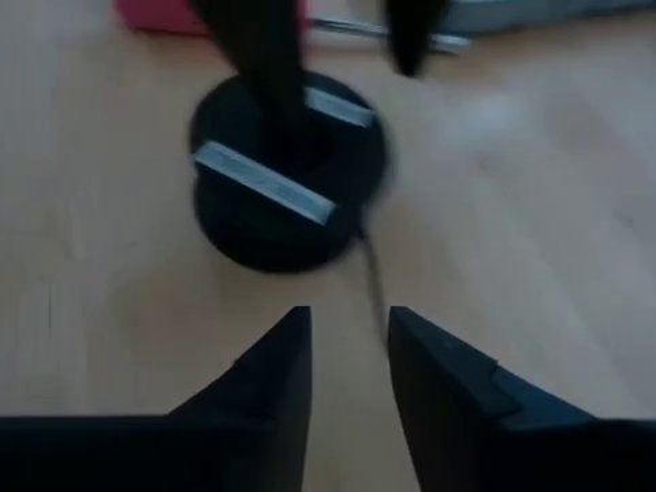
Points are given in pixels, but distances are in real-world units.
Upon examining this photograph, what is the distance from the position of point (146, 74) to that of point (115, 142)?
0.040 metres

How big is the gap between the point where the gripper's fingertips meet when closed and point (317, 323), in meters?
0.045

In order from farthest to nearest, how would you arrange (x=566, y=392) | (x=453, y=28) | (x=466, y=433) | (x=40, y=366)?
(x=453, y=28) → (x=566, y=392) → (x=40, y=366) → (x=466, y=433)

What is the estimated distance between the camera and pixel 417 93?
0.724ft

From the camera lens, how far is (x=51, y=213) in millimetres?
151

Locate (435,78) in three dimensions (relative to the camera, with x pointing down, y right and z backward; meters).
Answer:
(-0.086, 0.054, -0.229)

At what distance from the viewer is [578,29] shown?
0.281 meters

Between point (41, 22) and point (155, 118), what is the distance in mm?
75

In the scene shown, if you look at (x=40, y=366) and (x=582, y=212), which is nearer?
(x=40, y=366)

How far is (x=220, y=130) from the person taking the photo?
142mm

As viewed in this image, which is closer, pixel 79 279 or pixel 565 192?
pixel 79 279

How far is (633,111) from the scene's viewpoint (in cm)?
25.1

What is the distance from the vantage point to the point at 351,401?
142 mm

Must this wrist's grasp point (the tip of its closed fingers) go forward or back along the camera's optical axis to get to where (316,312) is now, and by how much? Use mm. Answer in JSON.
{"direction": "forward", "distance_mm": 45}

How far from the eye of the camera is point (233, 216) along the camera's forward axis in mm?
139

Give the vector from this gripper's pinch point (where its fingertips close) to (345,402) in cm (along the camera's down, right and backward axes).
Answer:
(3.1, 0.0, -3.3)

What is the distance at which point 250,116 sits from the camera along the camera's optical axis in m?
0.148

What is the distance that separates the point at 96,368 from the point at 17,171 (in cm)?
8.2

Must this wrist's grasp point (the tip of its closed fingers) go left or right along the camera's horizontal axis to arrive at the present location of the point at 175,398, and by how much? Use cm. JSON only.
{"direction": "left", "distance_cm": 5.1}

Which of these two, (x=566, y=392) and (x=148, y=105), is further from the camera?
(x=148, y=105)

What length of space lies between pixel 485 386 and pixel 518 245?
13.5 centimetres

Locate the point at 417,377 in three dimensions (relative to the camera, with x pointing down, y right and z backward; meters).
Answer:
(0.024, 0.016, -0.083)

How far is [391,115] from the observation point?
0.210 metres

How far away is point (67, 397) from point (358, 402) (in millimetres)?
88

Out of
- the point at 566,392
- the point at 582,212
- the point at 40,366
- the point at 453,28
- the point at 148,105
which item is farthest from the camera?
the point at 453,28

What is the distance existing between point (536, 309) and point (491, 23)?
0.169 metres

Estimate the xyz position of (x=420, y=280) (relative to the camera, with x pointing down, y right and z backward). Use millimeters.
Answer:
(13, 35, -170)
